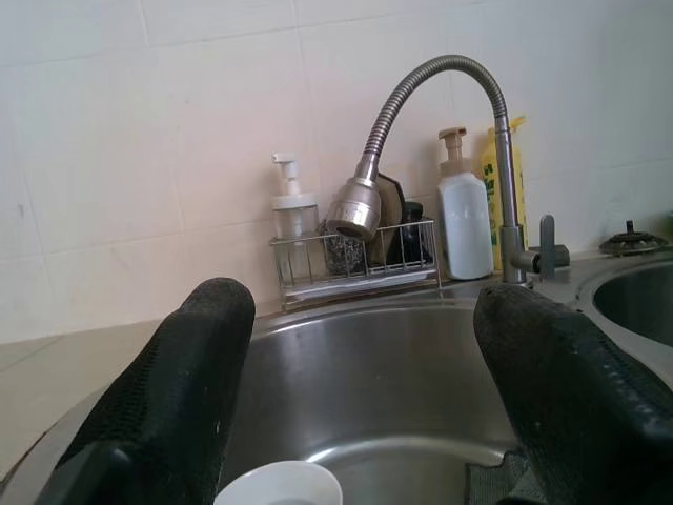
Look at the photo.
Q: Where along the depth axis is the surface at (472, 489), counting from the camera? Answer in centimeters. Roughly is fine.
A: 42 cm
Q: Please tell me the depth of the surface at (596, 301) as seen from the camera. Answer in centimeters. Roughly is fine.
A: 46 cm
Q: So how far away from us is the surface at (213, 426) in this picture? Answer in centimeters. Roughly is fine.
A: 7 cm
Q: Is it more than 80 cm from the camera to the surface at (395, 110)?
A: no
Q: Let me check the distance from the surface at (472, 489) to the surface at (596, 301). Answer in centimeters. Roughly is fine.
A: 23 cm
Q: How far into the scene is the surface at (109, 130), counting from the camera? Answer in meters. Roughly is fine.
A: 0.55 m
